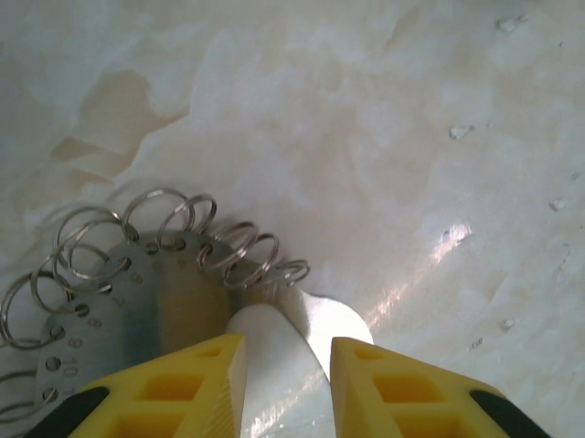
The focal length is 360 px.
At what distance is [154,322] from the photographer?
0.396 ft

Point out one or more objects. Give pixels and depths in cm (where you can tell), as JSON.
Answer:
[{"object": "keyring", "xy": [137, 310]}, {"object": "marbled table", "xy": [384, 137], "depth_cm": 13.7}]

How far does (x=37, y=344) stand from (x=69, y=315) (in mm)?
13

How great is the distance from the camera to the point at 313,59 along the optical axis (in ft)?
0.436

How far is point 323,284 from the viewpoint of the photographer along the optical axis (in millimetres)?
132

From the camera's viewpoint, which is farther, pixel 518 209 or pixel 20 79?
pixel 518 209

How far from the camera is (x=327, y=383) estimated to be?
0.132 m

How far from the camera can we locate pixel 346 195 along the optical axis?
135mm

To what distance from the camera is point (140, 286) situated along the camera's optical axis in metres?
0.120

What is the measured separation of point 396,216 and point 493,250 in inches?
1.77

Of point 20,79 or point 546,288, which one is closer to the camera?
point 20,79

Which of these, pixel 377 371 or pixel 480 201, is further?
pixel 480 201

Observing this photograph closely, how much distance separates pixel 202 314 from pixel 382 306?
0.219ft

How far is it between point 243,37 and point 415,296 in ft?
0.380

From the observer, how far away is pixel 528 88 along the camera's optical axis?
0.149 m

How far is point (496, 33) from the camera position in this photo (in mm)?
147

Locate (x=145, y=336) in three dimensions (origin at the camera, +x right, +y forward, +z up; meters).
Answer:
(-0.047, 0.120, -0.038)

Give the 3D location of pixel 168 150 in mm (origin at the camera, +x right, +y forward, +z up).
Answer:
(-40, 123, 25)
